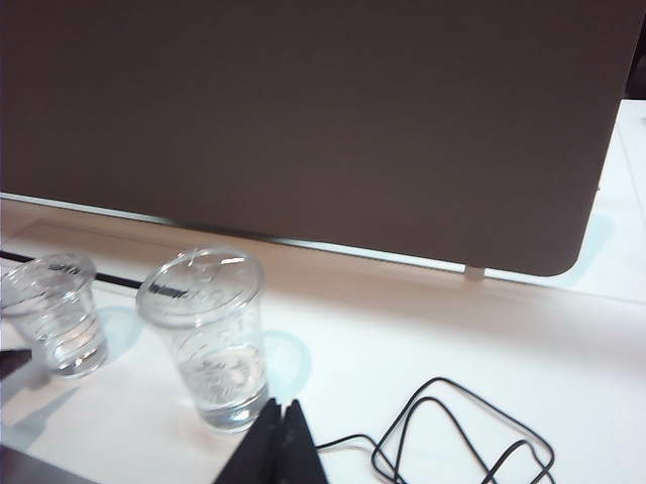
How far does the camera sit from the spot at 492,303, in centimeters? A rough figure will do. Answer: It's 52cm away.
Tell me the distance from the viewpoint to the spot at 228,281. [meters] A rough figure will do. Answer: Close to 0.35m.
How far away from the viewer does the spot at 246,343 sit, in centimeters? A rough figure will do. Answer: About 36cm from the camera.
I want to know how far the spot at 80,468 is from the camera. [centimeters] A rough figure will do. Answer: Maybe 39cm.
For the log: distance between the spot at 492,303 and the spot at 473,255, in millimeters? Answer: 57mm or so.
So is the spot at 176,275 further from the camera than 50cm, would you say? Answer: No.
